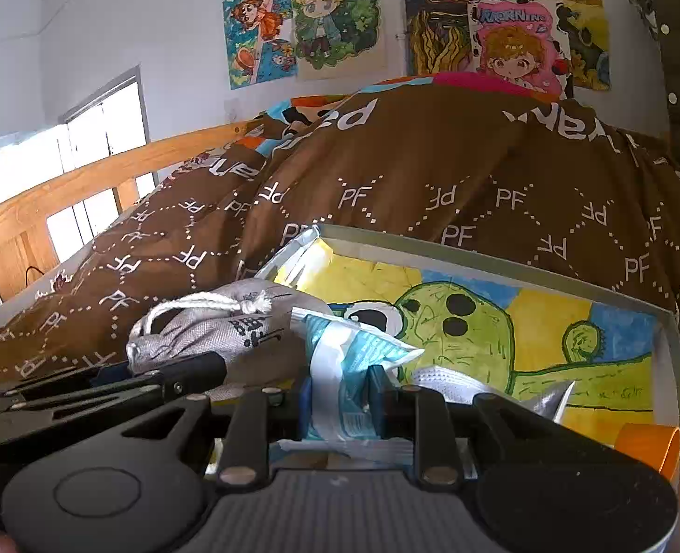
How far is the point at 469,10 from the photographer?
593 millimetres

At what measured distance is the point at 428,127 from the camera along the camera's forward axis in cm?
38.7

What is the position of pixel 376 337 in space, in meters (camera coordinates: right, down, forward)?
(0.016, 0.026, 0.148)

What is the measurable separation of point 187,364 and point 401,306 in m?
0.181

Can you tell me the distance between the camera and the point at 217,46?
0.883 m

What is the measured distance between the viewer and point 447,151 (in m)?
0.359

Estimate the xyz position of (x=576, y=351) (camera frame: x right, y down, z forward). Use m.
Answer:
(0.180, 0.055, 0.214)

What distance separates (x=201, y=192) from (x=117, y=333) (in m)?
0.308

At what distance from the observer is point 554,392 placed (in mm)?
126

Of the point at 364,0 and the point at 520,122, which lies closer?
the point at 520,122

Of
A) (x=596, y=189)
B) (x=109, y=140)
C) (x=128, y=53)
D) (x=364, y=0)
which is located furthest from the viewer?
(x=109, y=140)

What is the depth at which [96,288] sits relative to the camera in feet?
0.909

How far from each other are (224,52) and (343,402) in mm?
1135

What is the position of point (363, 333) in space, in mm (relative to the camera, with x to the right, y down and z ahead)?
(10, 24, 147)

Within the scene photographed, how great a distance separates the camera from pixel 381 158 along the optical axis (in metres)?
0.380

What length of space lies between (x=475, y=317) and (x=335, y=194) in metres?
0.200

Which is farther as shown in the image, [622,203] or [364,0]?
[364,0]

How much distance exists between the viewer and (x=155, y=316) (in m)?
0.175

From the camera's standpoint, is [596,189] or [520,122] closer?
[596,189]

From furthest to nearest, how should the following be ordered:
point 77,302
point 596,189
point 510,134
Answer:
1. point 510,134
2. point 596,189
3. point 77,302

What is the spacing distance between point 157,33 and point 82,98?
72.6 centimetres

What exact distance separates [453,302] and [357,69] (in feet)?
2.488

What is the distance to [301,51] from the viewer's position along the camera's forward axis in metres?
0.808
